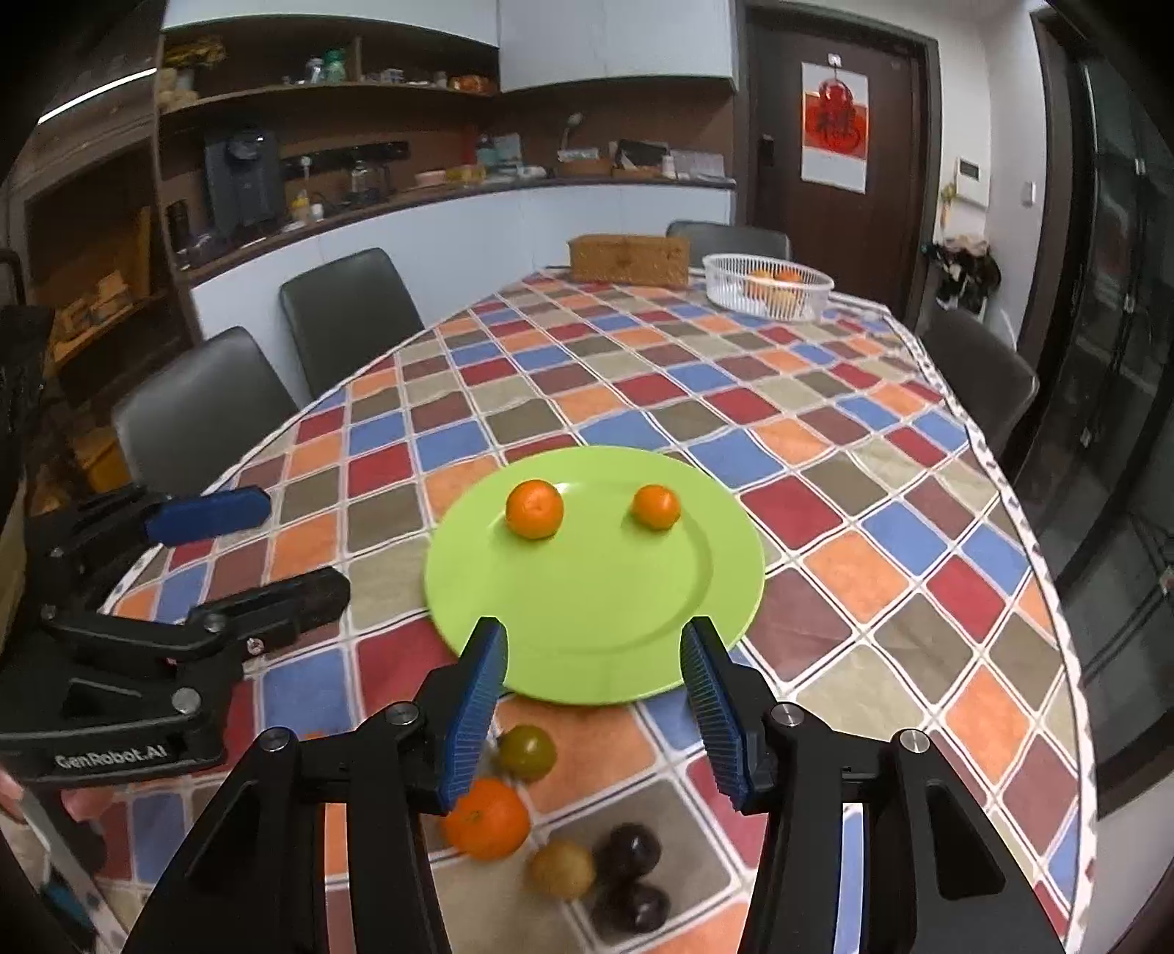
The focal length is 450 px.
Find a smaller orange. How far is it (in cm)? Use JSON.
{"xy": [656, 507], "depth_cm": 30.7}
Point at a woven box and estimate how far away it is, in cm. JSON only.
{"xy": [629, 258], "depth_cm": 84.1}
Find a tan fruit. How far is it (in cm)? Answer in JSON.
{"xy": [561, 869], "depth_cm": 14.2}
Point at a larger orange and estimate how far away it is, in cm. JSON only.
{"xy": [535, 507], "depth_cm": 30.4}
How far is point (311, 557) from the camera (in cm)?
31.3
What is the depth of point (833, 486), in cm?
35.9
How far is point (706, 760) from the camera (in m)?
0.20
